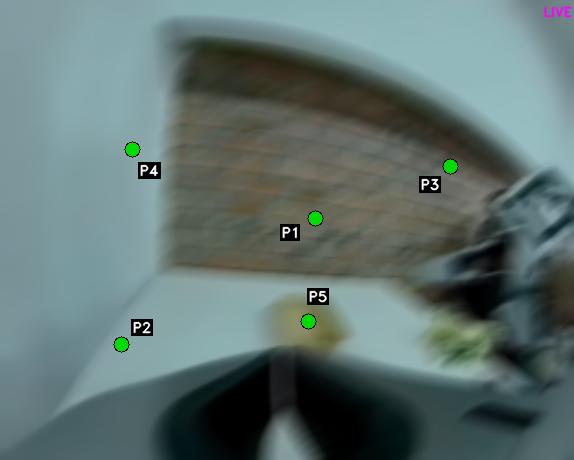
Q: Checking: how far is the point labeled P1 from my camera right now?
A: 66.4 centimetres.
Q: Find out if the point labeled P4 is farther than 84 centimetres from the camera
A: No.
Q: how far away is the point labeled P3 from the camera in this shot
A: 75.7 centimetres.
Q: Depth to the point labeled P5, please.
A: 42.7 centimetres.
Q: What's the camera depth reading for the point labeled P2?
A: 26.1 centimetres.
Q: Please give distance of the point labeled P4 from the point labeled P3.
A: 109.1 centimetres.
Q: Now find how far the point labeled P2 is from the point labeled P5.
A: 36.8 centimetres.
